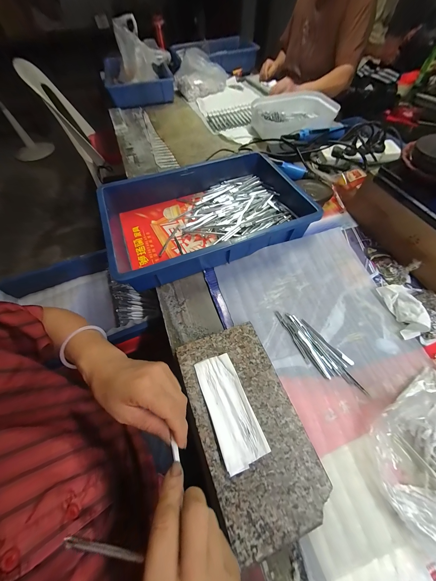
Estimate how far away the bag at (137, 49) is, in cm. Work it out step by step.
Opposite edges: (131, 13), (131, 83)
True span ≈ 32.4 cm
Span in the image = 83 - 13 = 70 px
Focal length ≈ 190 px
Distance from the camera = focal length · true span / span in the image = 190 · 32.4 / 70 = 87.9 cm
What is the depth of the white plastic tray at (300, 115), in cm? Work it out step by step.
Opposite edges: (251, 120), (340, 108)
True span ≈ 31.9 cm
Span in the image = √((340 - 251)² + (120 - 108)²) = 90 px
Distance from the camera = focal length · true span / span in the image = 190 · 31.9 / 90 = 67.3 cm
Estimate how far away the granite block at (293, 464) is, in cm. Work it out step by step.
Opposite edges: (228, 330), (290, 544)
True span ≈ 31.9 cm
Span in the image = √((290 - 228)² + (544 - 330)²) = 223 px
Distance from the camera = focal length · true span / span in the image = 190 · 31.9 / 223 = 27.2 cm
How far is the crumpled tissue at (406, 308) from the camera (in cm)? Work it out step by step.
Opposite edges: (391, 284), (419, 336)
True span ≈ 10.6 cm
Span in the image = √((419 - 391)² + (336 - 284)²) = 59 px
Distance from the camera = focal length · true span / span in the image = 190 · 10.6 / 59 = 34.1 cm
